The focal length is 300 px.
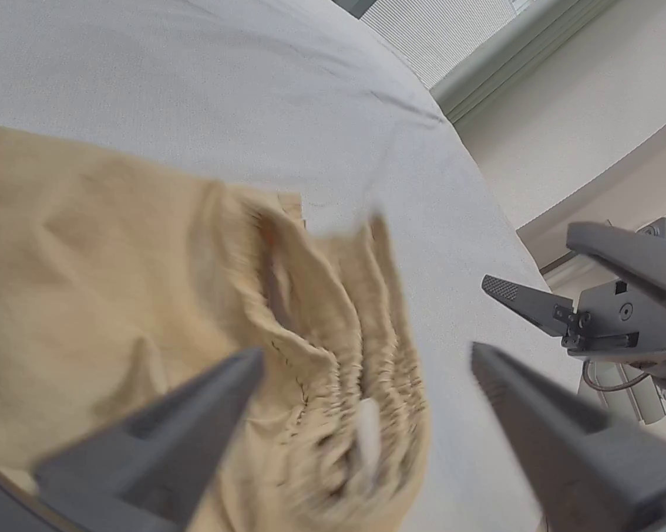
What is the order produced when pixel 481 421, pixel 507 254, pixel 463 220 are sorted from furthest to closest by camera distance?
pixel 507 254
pixel 463 220
pixel 481 421

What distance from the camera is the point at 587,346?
165 millimetres

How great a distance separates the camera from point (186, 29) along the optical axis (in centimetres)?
26.2

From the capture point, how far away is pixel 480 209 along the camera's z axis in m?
0.666

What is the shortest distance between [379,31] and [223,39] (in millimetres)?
1135

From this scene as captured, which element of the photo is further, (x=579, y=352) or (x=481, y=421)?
(x=481, y=421)

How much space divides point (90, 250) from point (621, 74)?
212.2 cm

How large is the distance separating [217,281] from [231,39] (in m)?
0.327

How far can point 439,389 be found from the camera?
286mm

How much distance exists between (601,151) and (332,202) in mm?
1757

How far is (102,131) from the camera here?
170 millimetres

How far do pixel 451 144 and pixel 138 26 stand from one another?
0.842 meters

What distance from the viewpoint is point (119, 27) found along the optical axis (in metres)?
0.198

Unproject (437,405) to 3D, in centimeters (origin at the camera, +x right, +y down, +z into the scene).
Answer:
(9.5, 13.5, 27.5)

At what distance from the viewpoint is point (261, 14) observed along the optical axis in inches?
15.76

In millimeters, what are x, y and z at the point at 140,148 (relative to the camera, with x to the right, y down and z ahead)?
(-141, -77, 188)

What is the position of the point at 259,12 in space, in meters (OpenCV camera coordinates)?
(-0.139, -0.426, 0.401)

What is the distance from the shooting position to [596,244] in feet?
0.307

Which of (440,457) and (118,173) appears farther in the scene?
(440,457)

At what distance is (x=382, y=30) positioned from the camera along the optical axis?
1.075 metres

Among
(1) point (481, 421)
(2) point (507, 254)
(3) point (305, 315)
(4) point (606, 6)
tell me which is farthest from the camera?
(4) point (606, 6)

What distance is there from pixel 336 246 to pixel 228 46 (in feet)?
0.925
